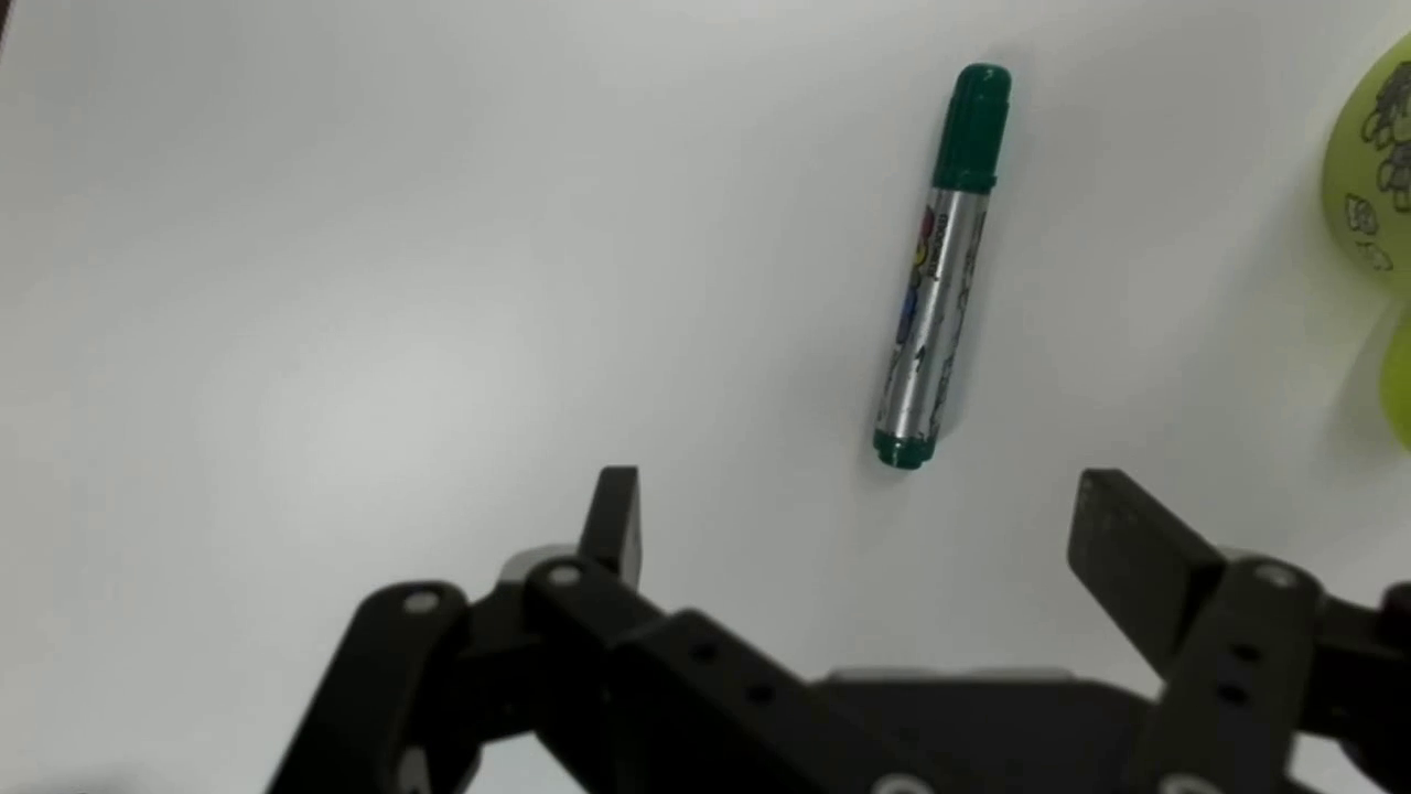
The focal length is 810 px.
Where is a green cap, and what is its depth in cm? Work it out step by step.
Position in the image: (972, 136)
Edge pixels: (962, 190), (983, 64)
Size in the image = sqrt((983 - 962)^2 + (190 - 64)^2) = 128 px
Actual size: about 3.4 cm
Depth = focal length * actual size / size in the image = 810 * 3.4 / 128 = 21.5 cm
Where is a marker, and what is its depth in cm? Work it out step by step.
Position in the image: (962, 180)
Edge pixels: (898, 466), (991, 65)
Size in the image = sqrt((991 - 898)^2 + (466 - 65)^2) = 412 px
Actual size: about 11.9 cm
Depth = focal length * actual size / size in the image = 810 * 11.9 / 412 = 23.4 cm
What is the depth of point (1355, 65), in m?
0.223
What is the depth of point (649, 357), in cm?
27.7
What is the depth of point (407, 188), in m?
0.271
